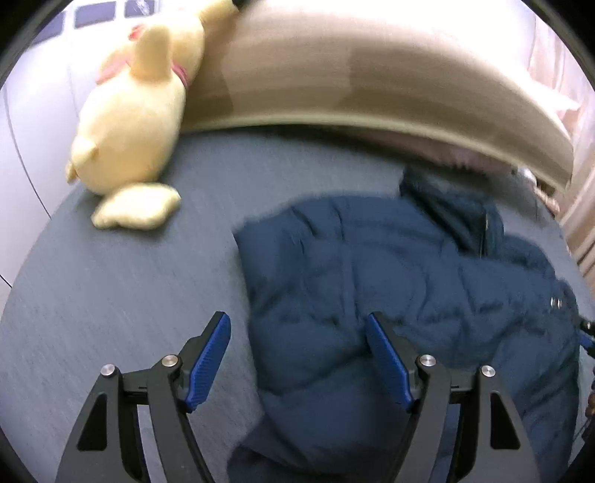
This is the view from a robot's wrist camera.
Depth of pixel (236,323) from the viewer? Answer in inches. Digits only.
6.1
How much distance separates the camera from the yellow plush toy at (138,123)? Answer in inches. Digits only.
6.9
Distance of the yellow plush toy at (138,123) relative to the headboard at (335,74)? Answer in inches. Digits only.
13.5
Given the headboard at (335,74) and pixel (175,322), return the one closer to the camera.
pixel (175,322)
